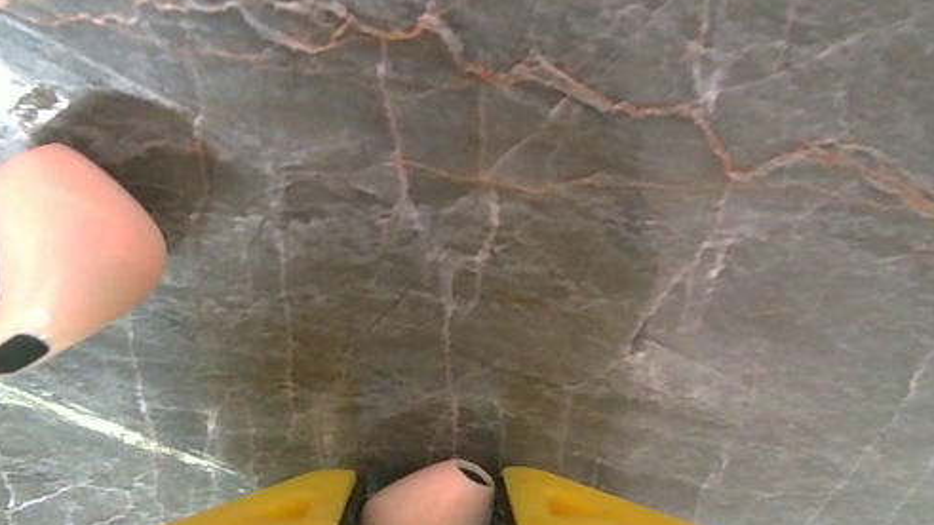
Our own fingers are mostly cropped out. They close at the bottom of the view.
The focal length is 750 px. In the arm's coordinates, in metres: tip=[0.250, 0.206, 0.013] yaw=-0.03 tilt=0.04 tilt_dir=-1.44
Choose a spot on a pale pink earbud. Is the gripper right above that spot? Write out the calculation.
Pale pink earbud: pixel (80, 248)
Where the gripper would land: (431, 501)
Gap right in the picture ≈ -0.029 m
Gap up in the picture ≈ 0.044 m
Picture right, in the arm's axes = (cos(yaw), sin(yaw)) = (cos(-0.03), sin(-0.03)) = (1.000, -0.030)
Picture up, in the arm's axes = (-sin(yaw), cos(yaw)) = (0.030, 1.000)
Move = gap right · picture right + gap up · picture up = -0.029 · (1.000, -0.030) + 0.044 · (0.030, 1.000) = (-0.028, 0.045) m
New position = tip + move = (0.250, 0.206) + (-0.028, 0.045) = (0.222, 0.251) m
Length of the move = √((-0.028)² + 0.045²) = 0.053 m
Lined up (within 0.02 m)? 0.053 ≥ 0.02, so no
